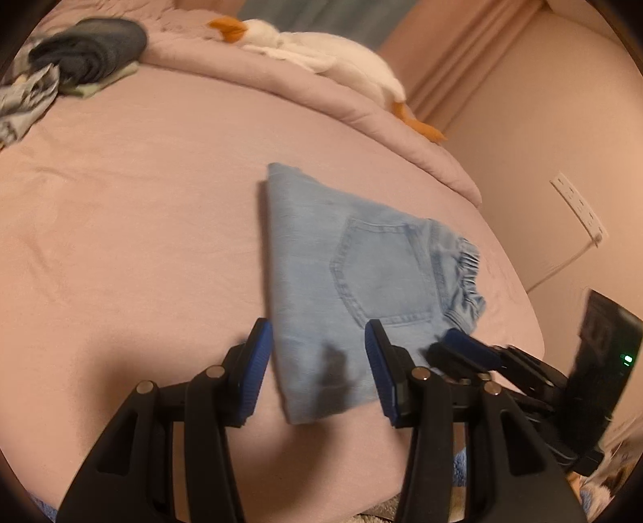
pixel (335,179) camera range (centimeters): 34
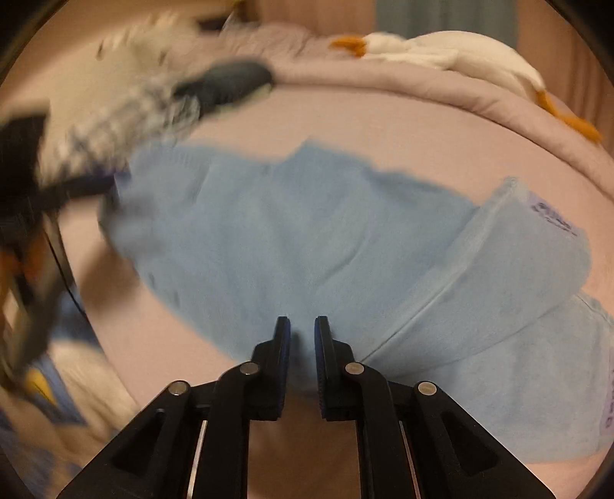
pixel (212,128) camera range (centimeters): 38
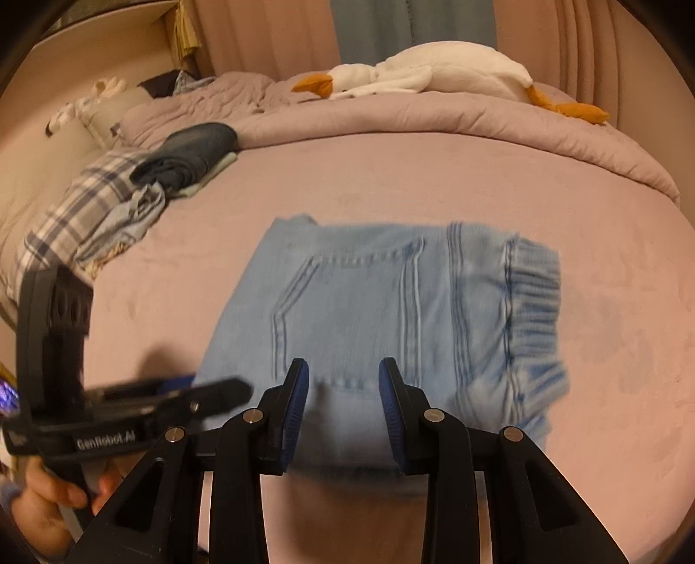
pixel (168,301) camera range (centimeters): 25
